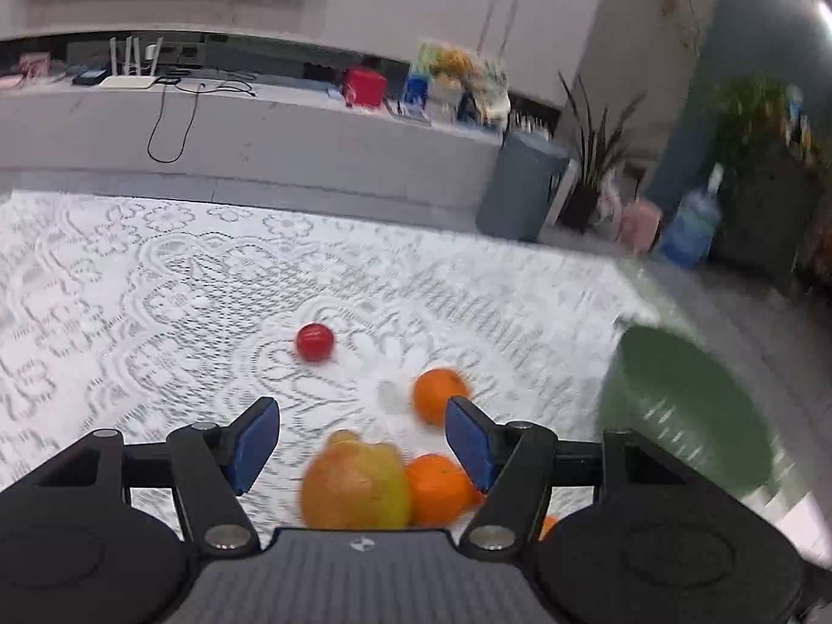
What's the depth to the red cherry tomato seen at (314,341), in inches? Roughly 13.9in.
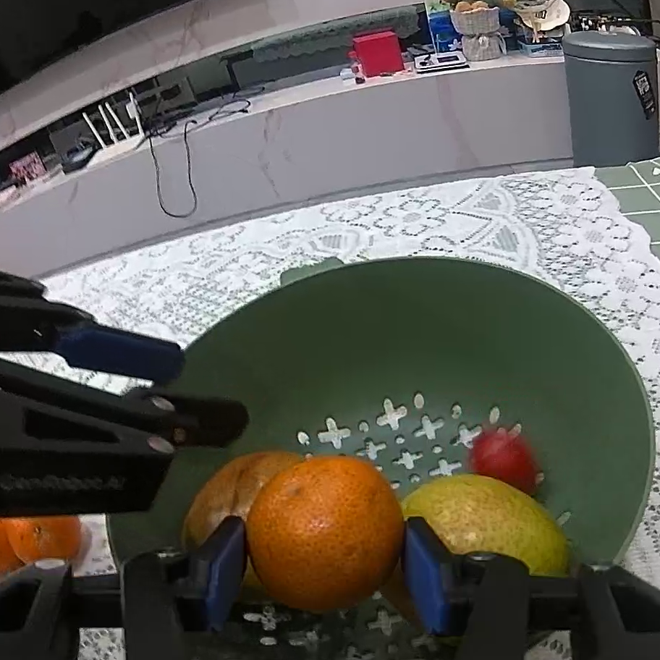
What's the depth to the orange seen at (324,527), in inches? Roughly 5.1in.
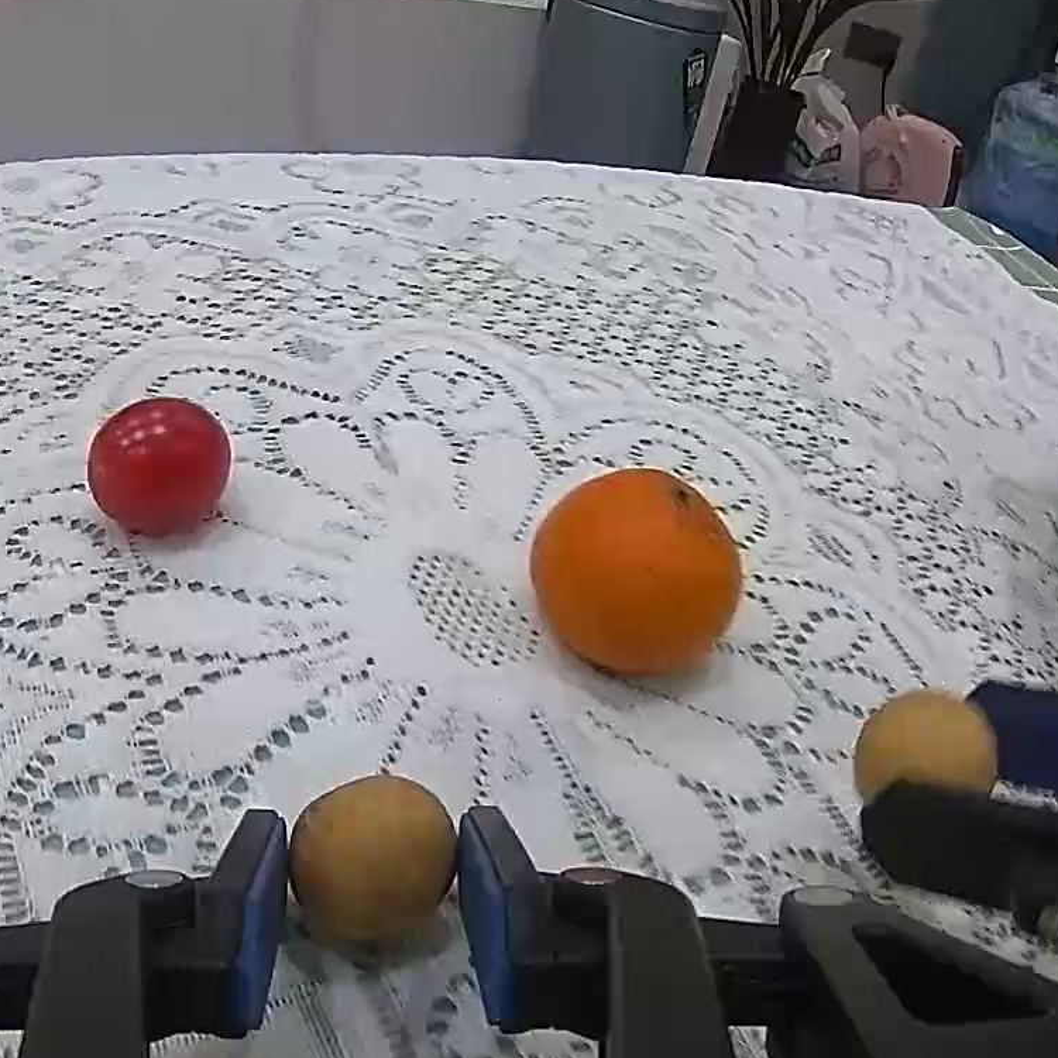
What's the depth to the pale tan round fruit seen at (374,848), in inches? Roughly 5.7in.
